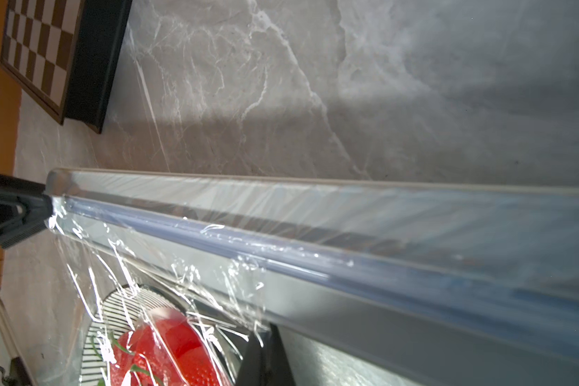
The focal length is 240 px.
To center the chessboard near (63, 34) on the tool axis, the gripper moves 223 millimeters to the left and 126 millimeters up.
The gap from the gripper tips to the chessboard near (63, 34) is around 352 millimeters.
